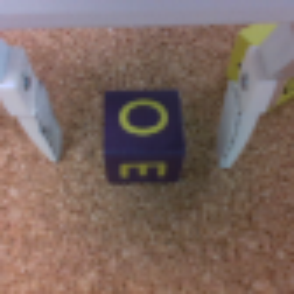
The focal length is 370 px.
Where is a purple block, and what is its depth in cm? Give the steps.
Location: (145, 141)
Opposite edges: (145, 92), (145, 180)
Size in pixels = 180 - 92 = 88 px
Physical size ≈ 4.1 cm
Distance from the camera = focal length · physical size / size in pixels = 370 · 4.1 / 88 = 17.2 cm
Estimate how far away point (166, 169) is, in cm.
16.9
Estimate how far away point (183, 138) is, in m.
0.16
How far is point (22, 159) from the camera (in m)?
0.19
